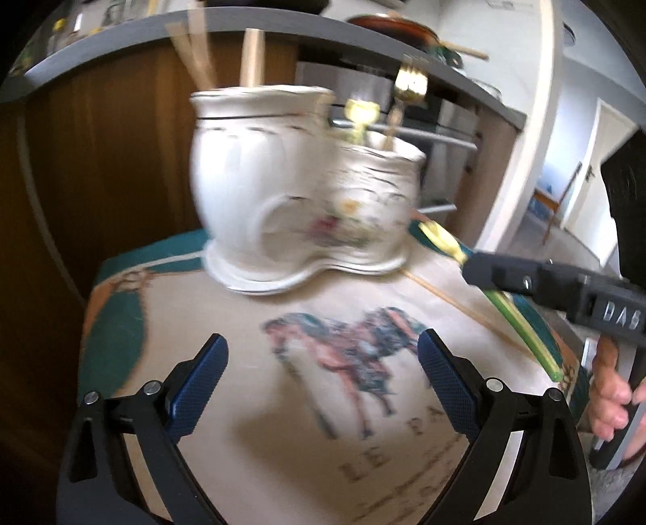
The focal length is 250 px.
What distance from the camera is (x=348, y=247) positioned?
19.7cm

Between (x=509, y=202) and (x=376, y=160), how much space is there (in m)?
1.140

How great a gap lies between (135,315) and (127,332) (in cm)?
1.7

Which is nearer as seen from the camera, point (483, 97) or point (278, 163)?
point (278, 163)

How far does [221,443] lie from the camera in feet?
0.351

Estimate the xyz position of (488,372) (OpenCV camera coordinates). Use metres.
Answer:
(0.134, 0.085, 0.156)

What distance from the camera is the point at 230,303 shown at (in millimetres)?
187

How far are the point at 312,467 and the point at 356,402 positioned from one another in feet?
0.165

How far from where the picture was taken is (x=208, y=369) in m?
0.087

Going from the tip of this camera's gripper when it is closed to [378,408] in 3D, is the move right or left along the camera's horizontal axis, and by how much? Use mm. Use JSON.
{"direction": "right", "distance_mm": 35}

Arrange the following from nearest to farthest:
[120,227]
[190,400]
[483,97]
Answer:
[190,400] → [120,227] → [483,97]

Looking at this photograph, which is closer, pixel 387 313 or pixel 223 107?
pixel 223 107

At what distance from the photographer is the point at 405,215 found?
0.590 feet

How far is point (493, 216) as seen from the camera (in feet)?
3.263

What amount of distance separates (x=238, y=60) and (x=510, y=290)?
0.413 meters

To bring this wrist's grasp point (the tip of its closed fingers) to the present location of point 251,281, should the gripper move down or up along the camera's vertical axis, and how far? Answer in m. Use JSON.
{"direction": "up", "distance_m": 0.024}

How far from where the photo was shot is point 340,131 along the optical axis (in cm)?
19.2

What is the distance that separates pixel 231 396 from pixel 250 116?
16.1cm

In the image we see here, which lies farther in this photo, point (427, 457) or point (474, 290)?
point (474, 290)

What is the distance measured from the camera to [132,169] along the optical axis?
0.274m

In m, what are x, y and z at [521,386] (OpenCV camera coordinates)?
(0.169, 0.102, 0.142)

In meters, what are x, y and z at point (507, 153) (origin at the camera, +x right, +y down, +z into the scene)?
(0.807, -0.496, 0.780)

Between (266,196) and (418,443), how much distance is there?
0.174 m

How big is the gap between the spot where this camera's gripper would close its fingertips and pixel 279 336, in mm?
54

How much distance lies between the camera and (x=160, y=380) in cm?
12.7

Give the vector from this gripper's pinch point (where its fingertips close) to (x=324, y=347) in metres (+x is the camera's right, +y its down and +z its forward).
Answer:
(0.001, 0.022, 0.038)

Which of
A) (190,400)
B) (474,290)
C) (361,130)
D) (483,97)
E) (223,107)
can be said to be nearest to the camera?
(190,400)
